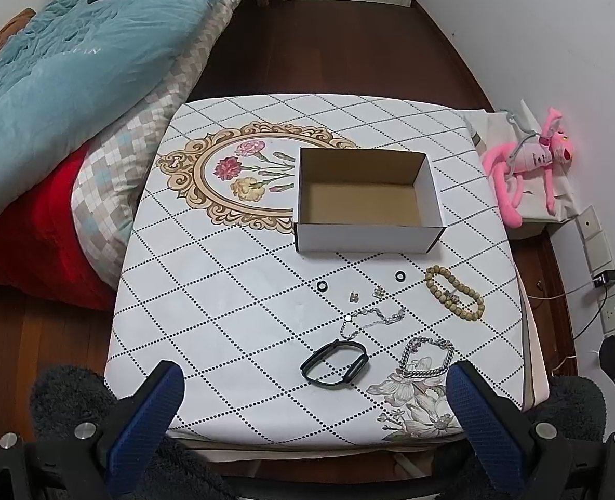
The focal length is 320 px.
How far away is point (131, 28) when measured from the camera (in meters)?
0.467

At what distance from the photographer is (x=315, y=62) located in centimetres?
134.3

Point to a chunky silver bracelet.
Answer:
[428,357]

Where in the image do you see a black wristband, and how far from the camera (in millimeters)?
[334,364], 348 millimeters

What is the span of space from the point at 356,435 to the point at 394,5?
2559mm

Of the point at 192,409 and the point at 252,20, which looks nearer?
the point at 192,409

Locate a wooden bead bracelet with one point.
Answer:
[456, 290]

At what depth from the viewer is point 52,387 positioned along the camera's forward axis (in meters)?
0.259

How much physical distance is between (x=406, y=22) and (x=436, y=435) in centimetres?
222.0

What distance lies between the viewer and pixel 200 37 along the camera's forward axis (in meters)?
0.698

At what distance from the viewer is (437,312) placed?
373mm

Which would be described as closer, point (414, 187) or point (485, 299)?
point (485, 299)

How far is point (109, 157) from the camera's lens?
0.461 m

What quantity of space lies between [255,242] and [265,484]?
31.8 centimetres

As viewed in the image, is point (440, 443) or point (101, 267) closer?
point (440, 443)

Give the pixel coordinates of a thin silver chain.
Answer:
(371, 320)

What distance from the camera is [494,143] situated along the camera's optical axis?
33.20 inches

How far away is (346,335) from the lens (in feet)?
1.191

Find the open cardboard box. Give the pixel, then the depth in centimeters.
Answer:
(367,200), 44.4 centimeters

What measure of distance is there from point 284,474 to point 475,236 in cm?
66.3

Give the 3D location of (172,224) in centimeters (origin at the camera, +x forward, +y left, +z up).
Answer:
(43.1, 19.5, 3.8)

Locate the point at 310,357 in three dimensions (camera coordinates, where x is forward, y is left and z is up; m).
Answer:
(0.346, -0.003, -0.121)
